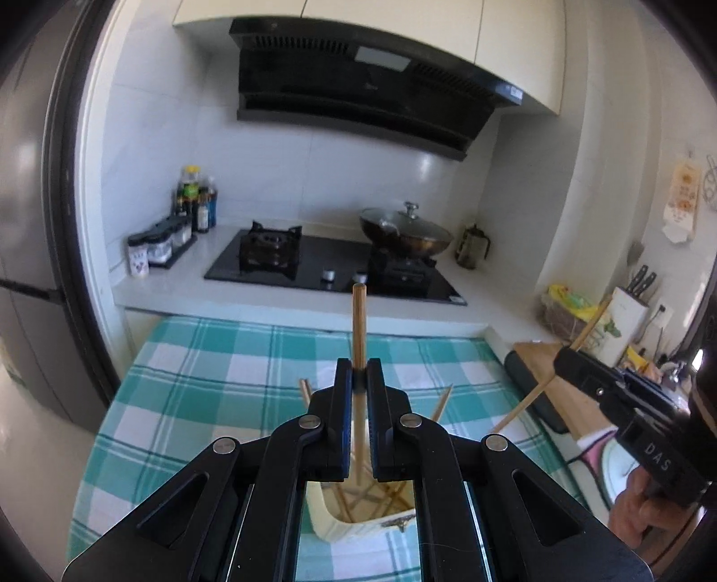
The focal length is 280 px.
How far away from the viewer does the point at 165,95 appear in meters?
0.505

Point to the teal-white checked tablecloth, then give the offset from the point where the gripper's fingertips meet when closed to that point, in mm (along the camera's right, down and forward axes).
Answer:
(201, 380), offset (-283, 119, 305)

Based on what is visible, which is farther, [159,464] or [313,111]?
[313,111]

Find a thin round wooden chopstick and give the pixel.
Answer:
[358, 322]

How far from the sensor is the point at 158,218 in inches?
27.87

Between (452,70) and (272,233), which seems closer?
(452,70)

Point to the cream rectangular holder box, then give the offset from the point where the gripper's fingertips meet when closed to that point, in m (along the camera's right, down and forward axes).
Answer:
(341,524), offset (-0.014, 0.177, 0.062)

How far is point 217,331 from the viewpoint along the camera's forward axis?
0.556 m

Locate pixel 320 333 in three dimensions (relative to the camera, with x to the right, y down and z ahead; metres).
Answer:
(-0.082, 0.085, 0.627)

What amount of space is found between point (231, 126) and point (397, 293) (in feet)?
2.871

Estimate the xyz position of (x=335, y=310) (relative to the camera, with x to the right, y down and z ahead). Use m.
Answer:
(-0.047, 0.031, 0.637)

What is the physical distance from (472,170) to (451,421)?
1052 mm

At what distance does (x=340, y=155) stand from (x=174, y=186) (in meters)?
0.637

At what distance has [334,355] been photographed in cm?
57.7

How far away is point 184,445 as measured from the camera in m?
0.316

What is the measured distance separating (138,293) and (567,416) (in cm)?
100.5

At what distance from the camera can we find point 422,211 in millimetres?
1135

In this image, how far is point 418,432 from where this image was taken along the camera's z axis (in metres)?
0.069

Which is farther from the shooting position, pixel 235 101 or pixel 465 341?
pixel 235 101

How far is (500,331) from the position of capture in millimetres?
692
